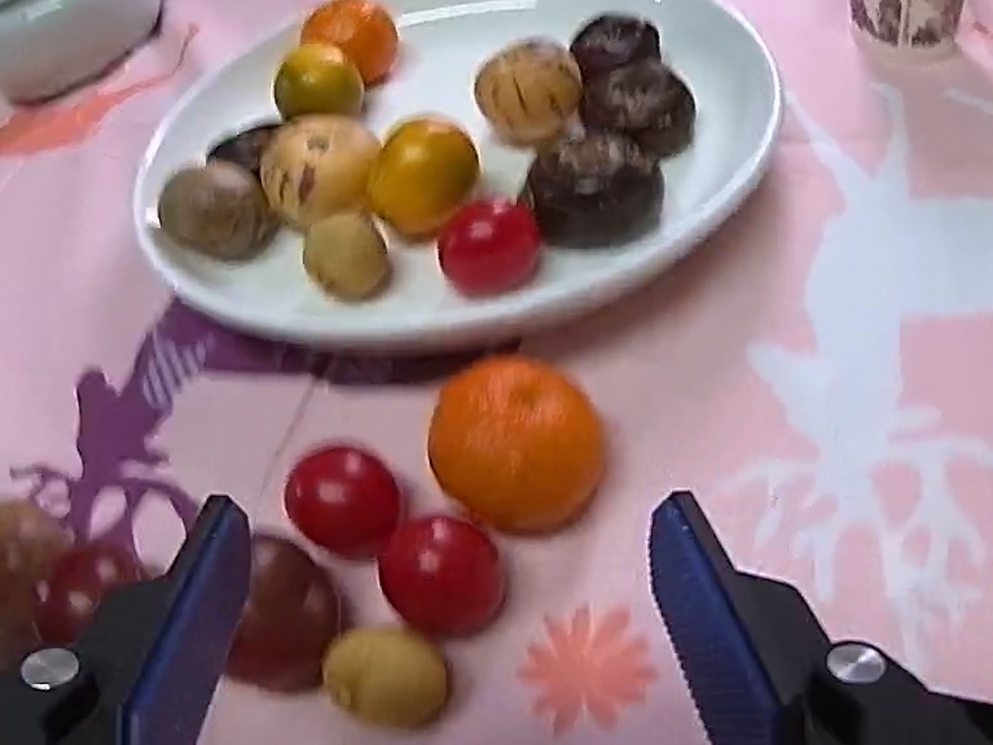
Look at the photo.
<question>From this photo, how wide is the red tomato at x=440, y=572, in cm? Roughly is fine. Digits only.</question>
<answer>3</answer>
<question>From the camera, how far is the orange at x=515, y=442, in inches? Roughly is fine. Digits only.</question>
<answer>7</answer>
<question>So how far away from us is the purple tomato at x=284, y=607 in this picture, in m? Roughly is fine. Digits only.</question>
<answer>0.17</answer>
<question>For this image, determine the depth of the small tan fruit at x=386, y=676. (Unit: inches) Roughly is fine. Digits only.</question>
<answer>6</answer>
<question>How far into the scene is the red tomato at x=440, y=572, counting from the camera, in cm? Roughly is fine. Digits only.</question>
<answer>17</answer>
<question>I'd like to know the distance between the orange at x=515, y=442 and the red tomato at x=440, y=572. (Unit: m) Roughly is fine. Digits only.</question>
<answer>0.04</answer>
